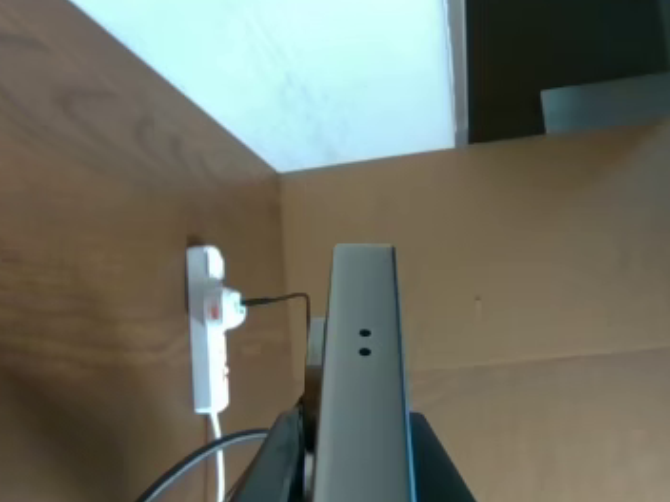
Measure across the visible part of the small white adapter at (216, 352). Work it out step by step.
True size ≈ 21.0 cm
Opposite edges: (216, 248), (216, 413)
Size in the image = 413 - 248 = 165 px
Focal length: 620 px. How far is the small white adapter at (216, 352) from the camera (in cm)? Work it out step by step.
Distance = focal length * true size / size in the image = 620 * 21.0 / 165 = 78.9 cm
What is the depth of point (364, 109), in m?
0.967
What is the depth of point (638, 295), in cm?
107.6
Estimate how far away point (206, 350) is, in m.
0.768
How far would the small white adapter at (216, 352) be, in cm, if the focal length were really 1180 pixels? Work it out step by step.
Distance = focal length * true size / size in the image = 1180 * 21.0 / 165 = 150.2 cm
